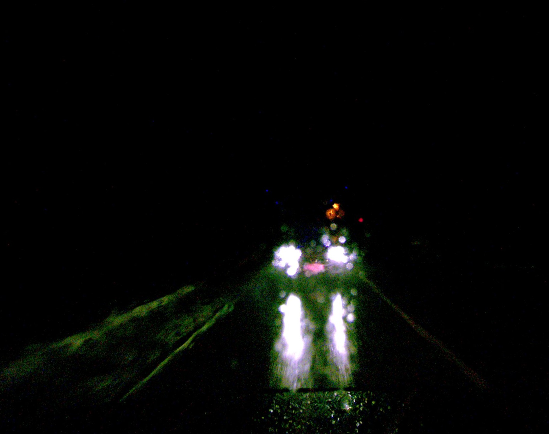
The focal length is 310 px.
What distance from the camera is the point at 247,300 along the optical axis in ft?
25.4

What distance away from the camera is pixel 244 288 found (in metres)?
8.98

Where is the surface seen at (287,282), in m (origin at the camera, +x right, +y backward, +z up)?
(0.42, -9.96, -2.14)

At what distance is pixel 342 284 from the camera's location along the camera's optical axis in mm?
9537

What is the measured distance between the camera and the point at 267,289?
899cm

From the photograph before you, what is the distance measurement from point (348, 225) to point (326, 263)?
5812 centimetres

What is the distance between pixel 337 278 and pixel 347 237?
135 feet

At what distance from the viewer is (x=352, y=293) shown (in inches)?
309

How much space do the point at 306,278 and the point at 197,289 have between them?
3.14 m

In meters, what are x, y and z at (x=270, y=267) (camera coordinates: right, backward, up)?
(-0.17, -13.36, -2.21)

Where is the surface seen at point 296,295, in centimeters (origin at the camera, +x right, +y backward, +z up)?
(58, -803, -207)

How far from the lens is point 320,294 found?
25.9ft

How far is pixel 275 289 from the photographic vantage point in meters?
9.01

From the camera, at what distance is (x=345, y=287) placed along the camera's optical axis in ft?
28.5

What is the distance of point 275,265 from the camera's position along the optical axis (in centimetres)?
1422

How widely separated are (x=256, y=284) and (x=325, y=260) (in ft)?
7.63

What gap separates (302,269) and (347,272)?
9.65ft

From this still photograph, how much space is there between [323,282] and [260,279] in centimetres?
241
